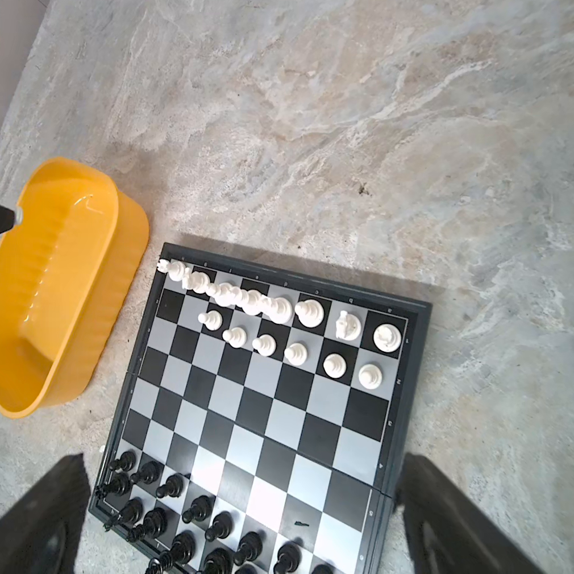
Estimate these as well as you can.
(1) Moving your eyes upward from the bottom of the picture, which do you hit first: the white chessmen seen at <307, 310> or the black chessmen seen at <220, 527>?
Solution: the black chessmen
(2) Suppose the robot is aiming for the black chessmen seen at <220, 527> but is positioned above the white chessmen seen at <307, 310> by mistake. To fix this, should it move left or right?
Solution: left
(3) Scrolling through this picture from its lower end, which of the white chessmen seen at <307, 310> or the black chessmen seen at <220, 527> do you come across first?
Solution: the black chessmen
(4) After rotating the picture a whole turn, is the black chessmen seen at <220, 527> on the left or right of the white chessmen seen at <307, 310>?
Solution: left
